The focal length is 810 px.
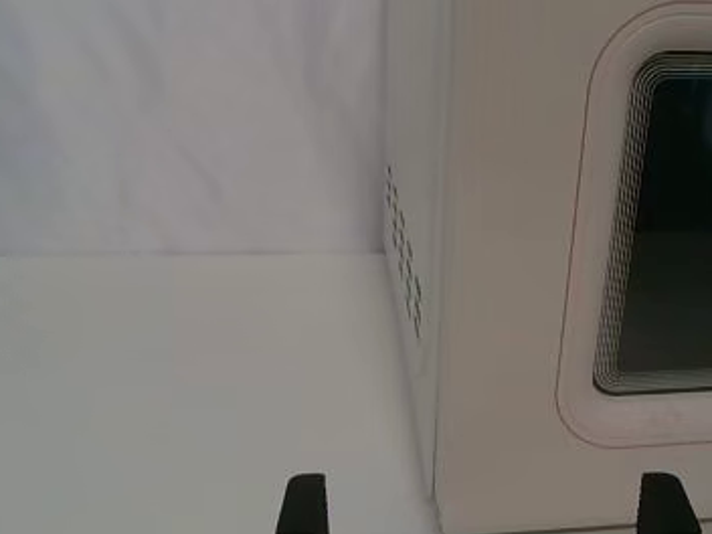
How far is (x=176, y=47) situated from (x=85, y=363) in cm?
20.3

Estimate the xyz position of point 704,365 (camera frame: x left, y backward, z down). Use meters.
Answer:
(-0.126, -0.281, 0.036)

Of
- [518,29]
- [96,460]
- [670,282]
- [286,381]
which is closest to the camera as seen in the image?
[518,29]

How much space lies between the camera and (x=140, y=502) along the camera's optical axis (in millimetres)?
339

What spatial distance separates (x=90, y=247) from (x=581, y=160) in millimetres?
417

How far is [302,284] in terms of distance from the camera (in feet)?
1.723

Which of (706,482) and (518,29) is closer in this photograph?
(518,29)

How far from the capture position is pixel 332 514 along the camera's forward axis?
327mm

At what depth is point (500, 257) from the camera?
9.85 inches

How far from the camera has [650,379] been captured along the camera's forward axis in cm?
28.1

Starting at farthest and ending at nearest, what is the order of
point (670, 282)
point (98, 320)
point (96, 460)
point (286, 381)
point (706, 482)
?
point (98, 320) > point (286, 381) > point (96, 460) > point (706, 482) > point (670, 282)

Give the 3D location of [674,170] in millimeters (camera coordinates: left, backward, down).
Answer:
(-102, -247, -31)

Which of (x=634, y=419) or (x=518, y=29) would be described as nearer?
(x=518, y=29)

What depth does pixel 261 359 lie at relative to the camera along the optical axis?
0.442 metres

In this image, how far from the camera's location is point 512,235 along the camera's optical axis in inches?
9.73

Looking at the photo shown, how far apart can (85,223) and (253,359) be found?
0.194 m

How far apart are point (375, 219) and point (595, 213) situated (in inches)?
12.79

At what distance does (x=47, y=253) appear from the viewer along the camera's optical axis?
0.571 m

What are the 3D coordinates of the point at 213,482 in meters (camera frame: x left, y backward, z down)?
(0.059, -0.349, 0.090)

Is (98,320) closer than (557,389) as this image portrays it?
No

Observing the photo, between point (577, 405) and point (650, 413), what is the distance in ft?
0.096

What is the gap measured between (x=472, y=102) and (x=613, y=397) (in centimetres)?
12.3

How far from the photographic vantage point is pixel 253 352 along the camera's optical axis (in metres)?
0.447
